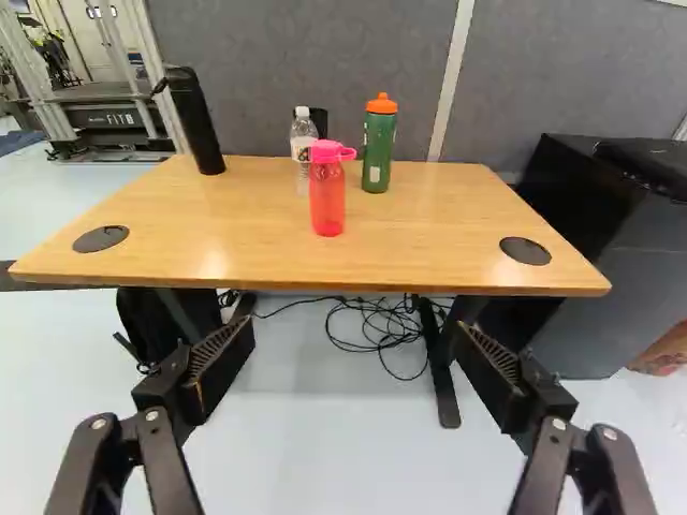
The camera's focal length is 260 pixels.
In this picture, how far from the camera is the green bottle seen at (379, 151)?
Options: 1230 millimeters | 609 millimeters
609 millimeters
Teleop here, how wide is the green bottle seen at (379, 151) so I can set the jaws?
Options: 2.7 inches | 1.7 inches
2.7 inches
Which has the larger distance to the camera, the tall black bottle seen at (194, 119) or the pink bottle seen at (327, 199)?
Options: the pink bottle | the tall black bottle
the tall black bottle
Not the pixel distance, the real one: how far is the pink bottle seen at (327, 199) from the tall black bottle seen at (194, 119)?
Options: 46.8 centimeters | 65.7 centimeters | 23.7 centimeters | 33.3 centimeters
46.8 centimeters
